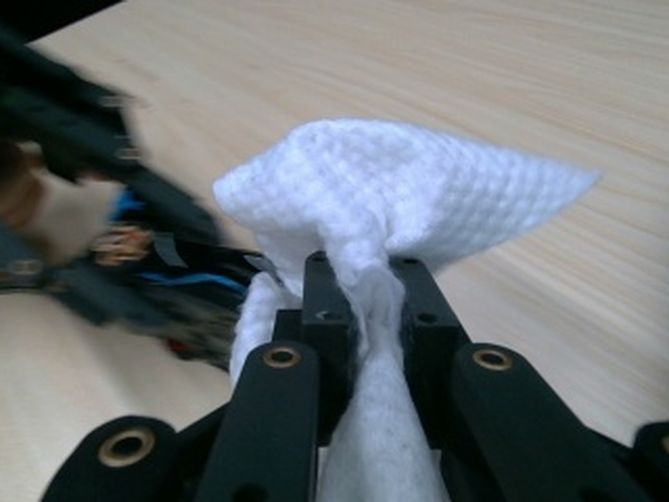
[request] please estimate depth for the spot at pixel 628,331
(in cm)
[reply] 17.9
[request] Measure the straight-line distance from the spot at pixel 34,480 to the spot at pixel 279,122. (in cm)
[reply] 22.4
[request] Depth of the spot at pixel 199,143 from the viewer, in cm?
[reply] 28.5
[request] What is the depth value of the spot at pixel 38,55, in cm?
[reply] 15.5
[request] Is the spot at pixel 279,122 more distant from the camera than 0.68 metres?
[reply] nope
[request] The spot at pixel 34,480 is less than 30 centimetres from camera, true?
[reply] yep
